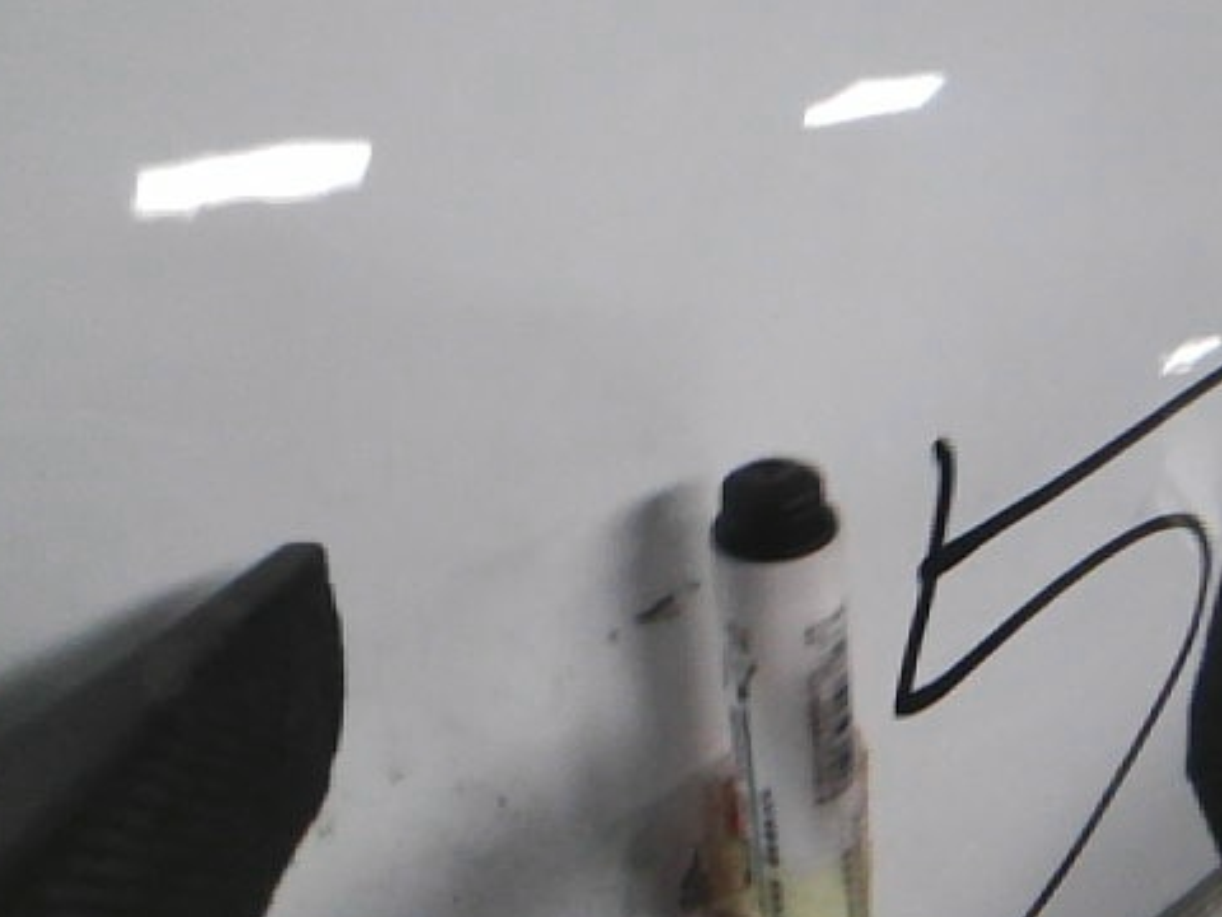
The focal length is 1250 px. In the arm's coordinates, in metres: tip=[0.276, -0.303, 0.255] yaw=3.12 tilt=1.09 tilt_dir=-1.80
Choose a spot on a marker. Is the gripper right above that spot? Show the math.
Marker: pixel (793, 696)
Spot straight below the gripper: (542, 858)
Offset right in the picture: about 0.023 m
Offset up in the picture: about 0.014 m
Picture right, in the arm's axes = (cos(yaw), sin(yaw)) = (cos(3.12), sin(3.12)) = (-1.000, 0.022)
Picture up, in the arm's axes = (-sin(yaw), cos(yaw)) = (-0.022, -1.000)
Move = offset right * picture right + offset up * picture up = 0.023 * (-1.000, 0.022) + 0.014 * (-0.022, -1.000) = (-0.023, -0.013) m
Goal = tip + move = (0.276, -0.303) + (-0.023, -0.013) = (0.253, -0.316) m
Length of the move = sqrt((-0.023)^2 + (-0.013)^2) = 0.026 m
Lined up (within 0.02 m)? 0.026 >= 0.02, so no
